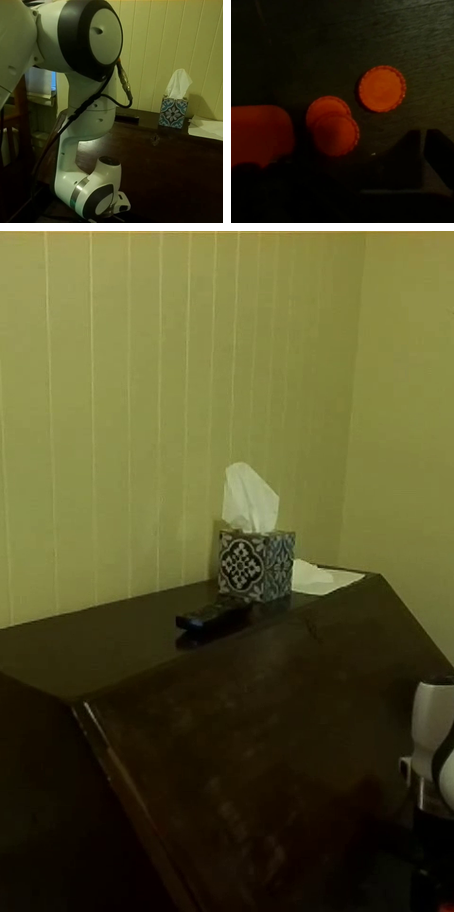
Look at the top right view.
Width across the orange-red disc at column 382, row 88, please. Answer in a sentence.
Side to side, the width of the orange-red disc at column 382, row 88 is about 3.3 cm.
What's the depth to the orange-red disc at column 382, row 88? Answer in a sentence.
From the viewpoint of this photo, the orange-red disc at column 382, row 88 is 15.6 cm away.
